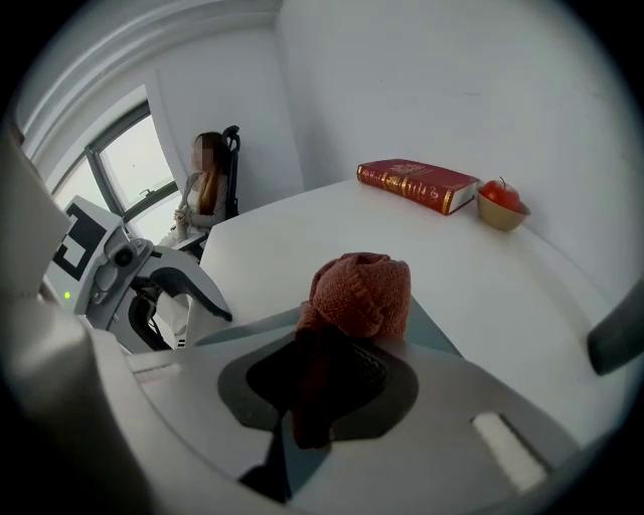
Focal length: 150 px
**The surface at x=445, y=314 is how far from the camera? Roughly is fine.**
Estimated at 12 centimeters.

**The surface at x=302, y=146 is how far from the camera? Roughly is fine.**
Estimated at 104 centimeters.

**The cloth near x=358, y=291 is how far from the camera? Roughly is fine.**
Estimated at 8 centimeters.

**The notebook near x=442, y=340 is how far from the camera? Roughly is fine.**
Estimated at 10 centimeters.

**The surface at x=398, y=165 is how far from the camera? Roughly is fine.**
Estimated at 37 centimeters.

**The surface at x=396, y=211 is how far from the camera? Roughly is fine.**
Estimated at 27 centimeters.

